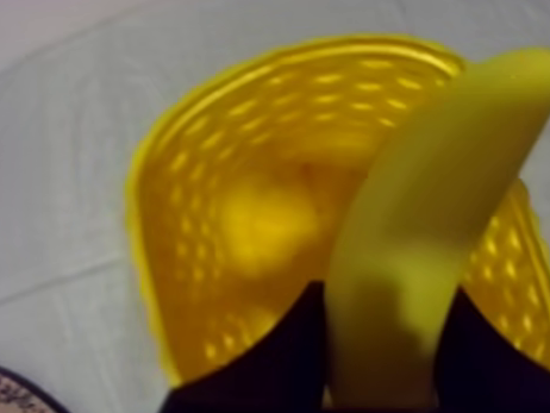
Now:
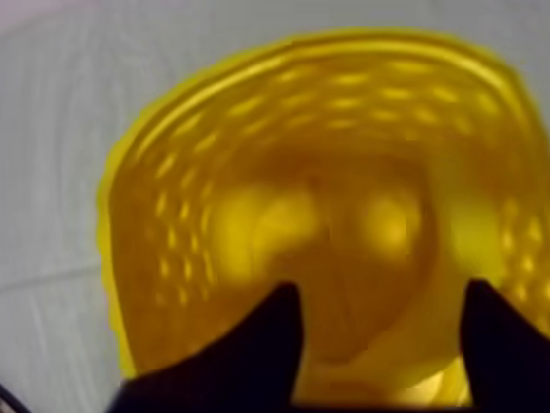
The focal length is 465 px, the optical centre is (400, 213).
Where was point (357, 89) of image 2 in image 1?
[335, 86]
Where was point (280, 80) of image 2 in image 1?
[270, 83]
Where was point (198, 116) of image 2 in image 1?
[204, 118]
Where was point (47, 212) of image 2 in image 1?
[67, 217]
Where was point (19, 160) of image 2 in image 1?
[38, 173]
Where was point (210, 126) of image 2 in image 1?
[214, 126]
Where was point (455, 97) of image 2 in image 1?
[417, 84]
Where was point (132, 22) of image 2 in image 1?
[132, 42]
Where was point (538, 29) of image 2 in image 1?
[496, 20]
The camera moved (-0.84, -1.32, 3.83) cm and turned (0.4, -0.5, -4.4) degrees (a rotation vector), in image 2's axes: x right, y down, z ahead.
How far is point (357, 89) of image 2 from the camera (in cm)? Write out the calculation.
In image 1: (335, 86)
Lens distortion: small
With the camera's turn undone = (335, 86) rotated by (-0.4, 0.5, 4.4) degrees = (349, 85)
Parallax in x = 349 - 357 = -8 px, too small to triangulate
Estimated depth ~ 21.5 cm
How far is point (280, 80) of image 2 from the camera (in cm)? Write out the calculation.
In image 1: (270, 83)
Lens distortion: too large to triangulate
Estimated depth ~ 18.8 cm
